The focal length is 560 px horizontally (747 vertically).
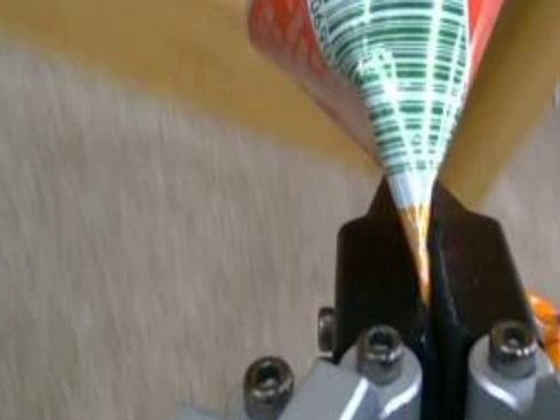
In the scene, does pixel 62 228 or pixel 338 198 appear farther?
pixel 338 198

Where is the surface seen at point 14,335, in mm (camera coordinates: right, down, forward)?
(-147, 53, 334)

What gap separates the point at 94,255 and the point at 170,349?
0.07 meters

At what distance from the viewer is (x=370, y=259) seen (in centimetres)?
11.4

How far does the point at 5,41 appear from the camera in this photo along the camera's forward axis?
0.43m

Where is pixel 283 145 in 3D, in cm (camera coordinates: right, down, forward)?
(0.5, -4.7, 54.4)

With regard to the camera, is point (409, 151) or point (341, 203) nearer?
point (409, 151)

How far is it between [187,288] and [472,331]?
0.33m

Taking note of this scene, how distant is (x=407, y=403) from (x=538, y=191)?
34.07 inches

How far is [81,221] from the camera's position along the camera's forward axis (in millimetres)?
397

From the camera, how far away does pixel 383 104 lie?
0.374 ft

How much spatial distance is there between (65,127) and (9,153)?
46mm

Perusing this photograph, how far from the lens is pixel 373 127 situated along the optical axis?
116 millimetres

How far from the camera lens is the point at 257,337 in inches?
16.38

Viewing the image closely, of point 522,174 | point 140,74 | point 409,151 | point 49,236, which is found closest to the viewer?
point 409,151

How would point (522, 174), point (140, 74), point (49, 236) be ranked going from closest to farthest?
point (49, 236), point (140, 74), point (522, 174)

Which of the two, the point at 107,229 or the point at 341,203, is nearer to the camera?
the point at 107,229

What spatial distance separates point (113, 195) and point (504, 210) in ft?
1.78

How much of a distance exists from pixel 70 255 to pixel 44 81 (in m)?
0.12

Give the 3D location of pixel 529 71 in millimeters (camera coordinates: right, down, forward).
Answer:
(241, -101, 509)

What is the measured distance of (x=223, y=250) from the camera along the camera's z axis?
0.44m

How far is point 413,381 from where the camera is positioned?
90mm

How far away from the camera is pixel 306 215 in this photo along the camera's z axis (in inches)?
20.29
